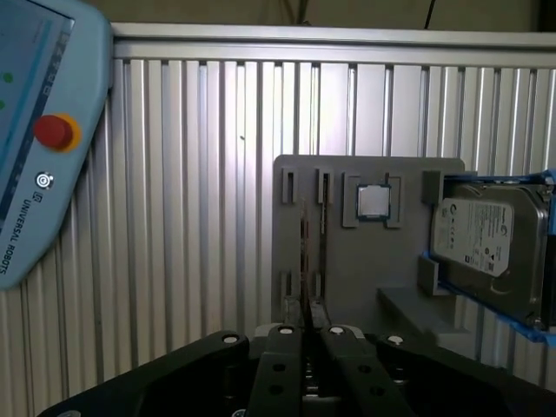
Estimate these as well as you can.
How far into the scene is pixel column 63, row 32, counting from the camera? 317 mm
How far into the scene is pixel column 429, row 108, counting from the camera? 367 mm
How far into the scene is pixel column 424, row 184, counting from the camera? 361 mm
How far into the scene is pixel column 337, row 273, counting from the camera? 372 mm
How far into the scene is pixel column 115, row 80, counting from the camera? 354 mm
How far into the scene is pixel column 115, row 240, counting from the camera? 370 mm
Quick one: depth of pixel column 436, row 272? 338 mm
